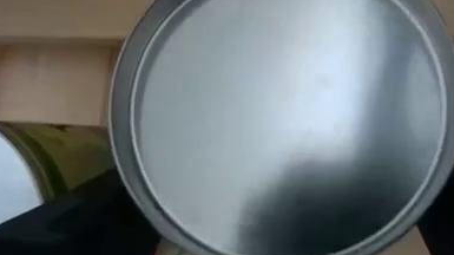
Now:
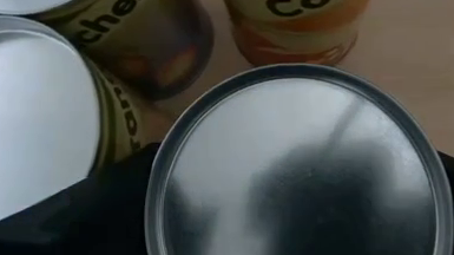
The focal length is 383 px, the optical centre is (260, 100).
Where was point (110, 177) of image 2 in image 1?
on the gripper
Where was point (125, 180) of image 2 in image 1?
on the gripper
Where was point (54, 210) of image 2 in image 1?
on the gripper
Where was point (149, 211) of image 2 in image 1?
on the gripper
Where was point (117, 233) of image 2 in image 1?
on the gripper
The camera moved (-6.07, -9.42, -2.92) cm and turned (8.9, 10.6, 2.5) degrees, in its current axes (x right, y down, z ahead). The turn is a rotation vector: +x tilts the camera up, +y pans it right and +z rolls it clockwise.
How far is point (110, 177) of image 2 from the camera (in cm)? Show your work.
Match in image 1: it moves with the camera, so can't triangulate
Estimated depth ≈ 7.9 cm
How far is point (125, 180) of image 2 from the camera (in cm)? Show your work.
Match in image 1: it moves with the camera, so can't triangulate
Estimated depth ≈ 7.8 cm
